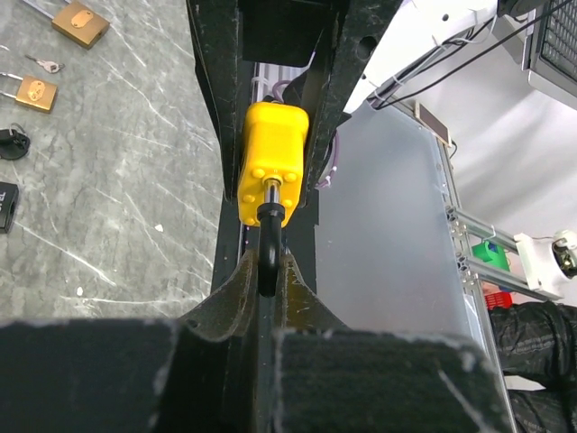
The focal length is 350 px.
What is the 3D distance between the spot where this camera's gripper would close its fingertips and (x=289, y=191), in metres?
0.030

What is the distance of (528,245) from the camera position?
35.08 inches

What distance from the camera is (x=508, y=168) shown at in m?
1.237

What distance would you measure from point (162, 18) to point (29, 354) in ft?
2.079

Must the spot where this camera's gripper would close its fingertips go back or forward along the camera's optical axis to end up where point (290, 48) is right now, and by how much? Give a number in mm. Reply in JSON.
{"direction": "forward", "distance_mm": 27}

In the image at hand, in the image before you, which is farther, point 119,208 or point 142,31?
point 142,31

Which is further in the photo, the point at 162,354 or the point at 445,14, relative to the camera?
the point at 445,14

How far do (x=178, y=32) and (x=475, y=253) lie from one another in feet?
2.511

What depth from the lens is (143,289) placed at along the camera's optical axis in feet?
1.234

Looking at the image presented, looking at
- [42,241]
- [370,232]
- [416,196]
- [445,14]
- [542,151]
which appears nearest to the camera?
[42,241]

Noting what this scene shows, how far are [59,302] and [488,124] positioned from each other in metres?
1.145

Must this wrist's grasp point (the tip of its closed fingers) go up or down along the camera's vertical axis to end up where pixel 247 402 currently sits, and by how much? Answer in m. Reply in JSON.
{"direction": "down", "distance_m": 0.018}

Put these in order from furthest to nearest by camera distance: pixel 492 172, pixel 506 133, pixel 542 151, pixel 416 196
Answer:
pixel 492 172 → pixel 542 151 → pixel 506 133 → pixel 416 196

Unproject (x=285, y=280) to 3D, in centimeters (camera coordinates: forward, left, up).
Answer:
(10.8, 0.1, -1.9)

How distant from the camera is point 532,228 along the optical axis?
1.621 metres

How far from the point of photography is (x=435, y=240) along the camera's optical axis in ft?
2.417

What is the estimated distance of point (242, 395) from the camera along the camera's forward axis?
6.2cm

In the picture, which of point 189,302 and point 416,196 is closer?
point 189,302

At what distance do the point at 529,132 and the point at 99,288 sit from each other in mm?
1227

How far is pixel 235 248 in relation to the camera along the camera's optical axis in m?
0.464

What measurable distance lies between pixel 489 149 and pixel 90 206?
1185 mm

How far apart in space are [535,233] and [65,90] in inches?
75.50

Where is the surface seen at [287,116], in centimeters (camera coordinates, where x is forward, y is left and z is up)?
(14.5, 0.0, 4.2)

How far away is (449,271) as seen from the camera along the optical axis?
2.362ft

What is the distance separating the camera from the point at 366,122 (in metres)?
0.763

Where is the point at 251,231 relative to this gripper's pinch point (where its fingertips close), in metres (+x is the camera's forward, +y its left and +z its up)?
(0.334, 0.044, 0.001)

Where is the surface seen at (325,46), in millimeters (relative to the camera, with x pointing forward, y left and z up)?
(142, -16, 70)
